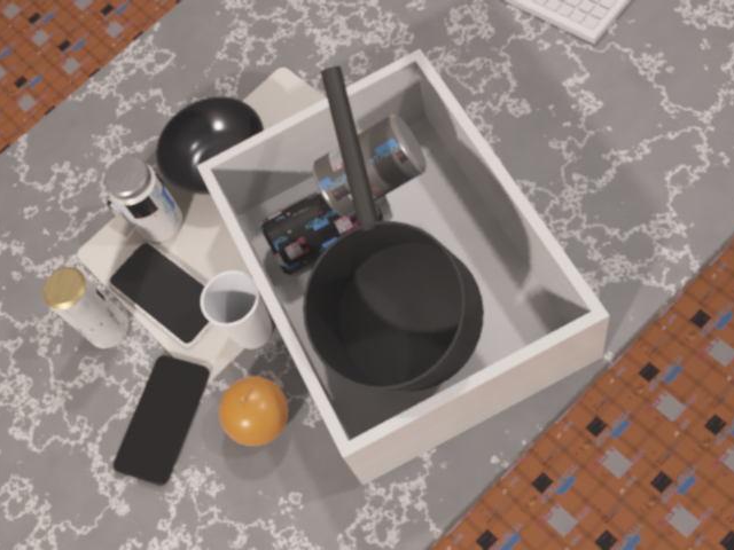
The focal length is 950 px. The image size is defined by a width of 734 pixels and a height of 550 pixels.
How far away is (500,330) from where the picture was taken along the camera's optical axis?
3.585 ft

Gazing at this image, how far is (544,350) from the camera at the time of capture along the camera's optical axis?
0.952 m

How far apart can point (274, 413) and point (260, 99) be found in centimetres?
47.1

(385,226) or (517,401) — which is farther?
(517,401)

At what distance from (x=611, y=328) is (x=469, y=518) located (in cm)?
96.5

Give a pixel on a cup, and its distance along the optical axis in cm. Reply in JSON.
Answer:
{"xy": [234, 305], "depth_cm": 112.6}

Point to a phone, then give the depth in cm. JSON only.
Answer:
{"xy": [163, 292], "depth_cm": 118.0}

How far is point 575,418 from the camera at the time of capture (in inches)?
78.37

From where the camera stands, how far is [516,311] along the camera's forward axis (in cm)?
110.0

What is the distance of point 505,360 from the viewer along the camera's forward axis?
954 mm

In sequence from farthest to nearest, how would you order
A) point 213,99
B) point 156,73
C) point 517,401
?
1. point 156,73
2. point 213,99
3. point 517,401

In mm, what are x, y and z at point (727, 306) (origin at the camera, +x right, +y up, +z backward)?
(760, -67, -2041)

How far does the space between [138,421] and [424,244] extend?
1.310 feet

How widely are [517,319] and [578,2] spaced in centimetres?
45.0

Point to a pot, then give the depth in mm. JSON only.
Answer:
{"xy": [387, 289], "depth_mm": 1044}

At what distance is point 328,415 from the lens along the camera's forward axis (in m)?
0.959

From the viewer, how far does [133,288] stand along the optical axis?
3.904 feet

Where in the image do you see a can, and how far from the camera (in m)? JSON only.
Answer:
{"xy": [382, 159], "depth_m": 1.025}

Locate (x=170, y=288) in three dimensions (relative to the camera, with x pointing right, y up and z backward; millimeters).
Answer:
(-247, -17, -1181)

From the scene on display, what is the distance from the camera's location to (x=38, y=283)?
1229 mm

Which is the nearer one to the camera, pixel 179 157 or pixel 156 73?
pixel 179 157
